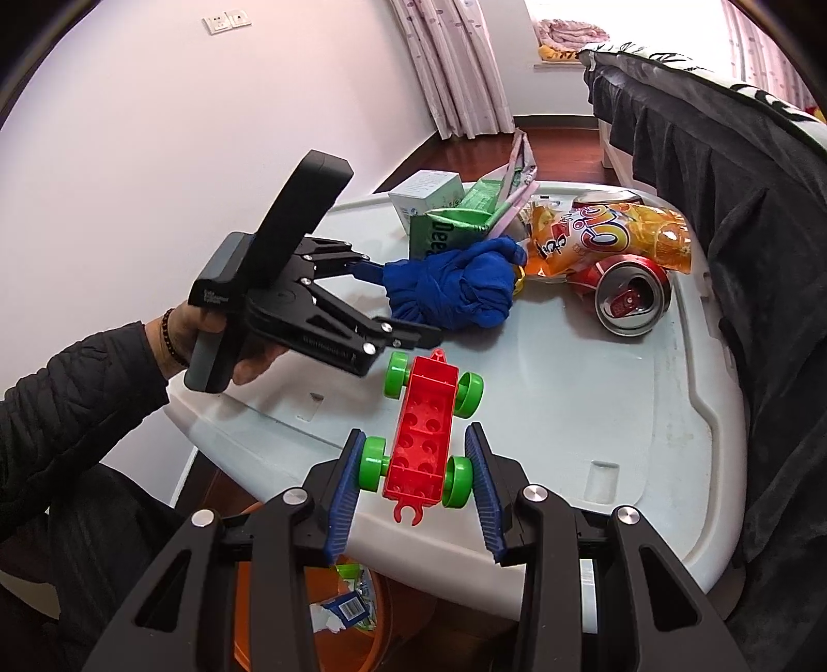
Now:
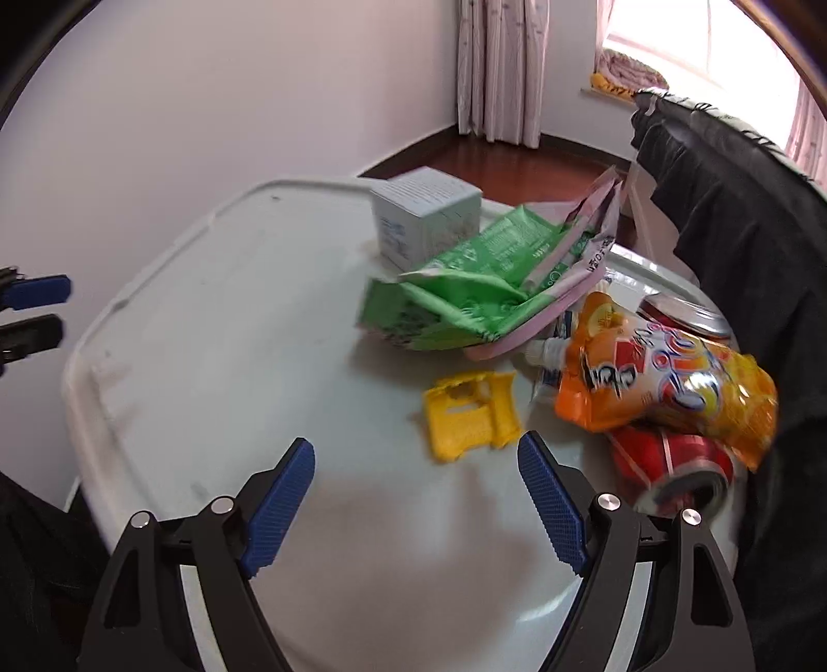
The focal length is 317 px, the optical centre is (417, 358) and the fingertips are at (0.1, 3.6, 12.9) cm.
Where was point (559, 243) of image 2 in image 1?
[504, 184]
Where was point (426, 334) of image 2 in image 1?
[448, 242]
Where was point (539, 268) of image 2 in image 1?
[498, 201]
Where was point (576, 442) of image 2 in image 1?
[556, 297]
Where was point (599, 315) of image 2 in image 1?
[543, 219]
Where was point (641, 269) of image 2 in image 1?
[575, 190]
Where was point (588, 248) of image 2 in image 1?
[522, 178]
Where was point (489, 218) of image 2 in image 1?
[467, 191]
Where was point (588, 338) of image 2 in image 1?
[539, 233]
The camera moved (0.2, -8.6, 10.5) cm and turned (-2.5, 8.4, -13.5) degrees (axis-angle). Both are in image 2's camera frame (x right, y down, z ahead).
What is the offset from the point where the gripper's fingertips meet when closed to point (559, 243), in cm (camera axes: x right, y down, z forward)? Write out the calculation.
Match in image 1: (504, 184)
Lens distortion: too large to triangulate
Depth ≈ 16.8 cm
Right of the camera ≈ 8.5 cm
Down from the camera ≈ -7.0 cm
Offset = (right, down, depth) − fingertips = (8.5, -7.0, 16.8) − (0.1, 3.6, 12.9) = (8.4, -10.6, 3.9) cm
Between the fingers? no
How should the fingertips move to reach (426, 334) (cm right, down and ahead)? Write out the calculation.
Match in image 1: (448, 242)
Lens distortion: small
Without the rotation = (448, 242) rotated by (2.5, -8.4, 13.5) degrees = (430, 233)
Shift in y = 233 − 334 = -101 px
Pixels from centre = 233 − 358 = -125 px
Depth = (focal length × move down − pixels from centre × move ahead) / shift = (317 × (-8.6) − (-125) × 10.5) / (-101) = (-2726.2 − (-1312.5)) / (-101) = -1413.7 / (-101) = 14.0 cm
Right of the camera = (x − centre x) × depth / focal length = (426 − 417) × 14.0 / 317 = 0.4 cm
Down from the camera = (y − centre y) × depth / focal length = (334 − 358) × 14.0 / 317 = -1.1 cm
Offset = (right, down, depth) − fingertips = (0.4, -1.1, 14.0) − (0.1, 3.6, 12.9) = (0.3, -4.7, 1.1) cm
Between the fingers? no
